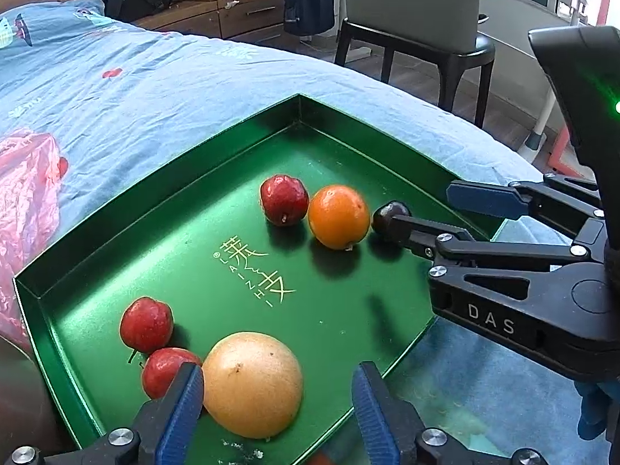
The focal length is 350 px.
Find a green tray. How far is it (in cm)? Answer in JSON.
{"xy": [187, 238], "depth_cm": 24.4}
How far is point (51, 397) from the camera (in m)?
0.159
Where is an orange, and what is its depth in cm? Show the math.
Position in the image: (336, 212)
Edge pixels: (319, 190), (356, 242)
Apparent size = sqrt((356 - 319)^2 + (242 - 190)^2) = 64 px
True size ≈ 4.0 cm
Depth = focal length * true size / apparent size = 350 * 4.0 / 64 = 21.9 cm
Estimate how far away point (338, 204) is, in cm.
20.4
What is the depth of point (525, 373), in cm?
16.5
